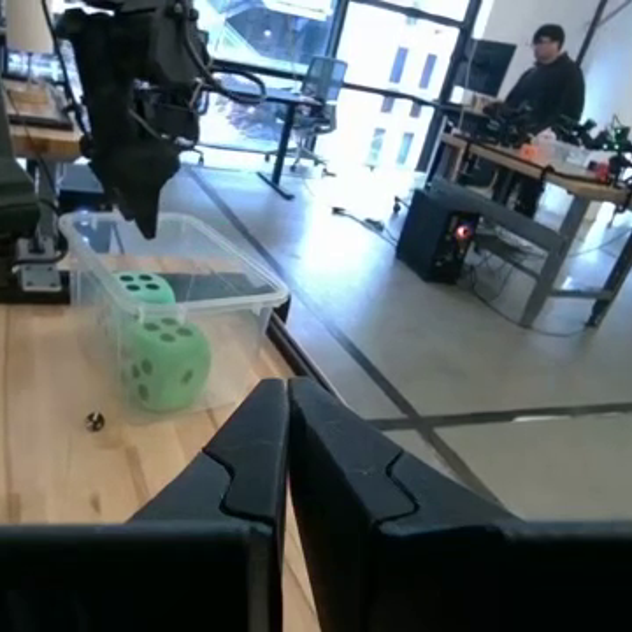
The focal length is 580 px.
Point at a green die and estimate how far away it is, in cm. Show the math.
Location: (165, 348)
Edges: (122, 365), (209, 365)
Size in the image = 209 - 122 = 87 px
Real size: about 8.9 cm
Depth = focal length * real size / size in the image = 580 * 8.9 / 87 = 59.3 cm
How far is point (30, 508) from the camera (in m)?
0.475
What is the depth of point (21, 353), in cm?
67.3
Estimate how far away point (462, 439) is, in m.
2.125
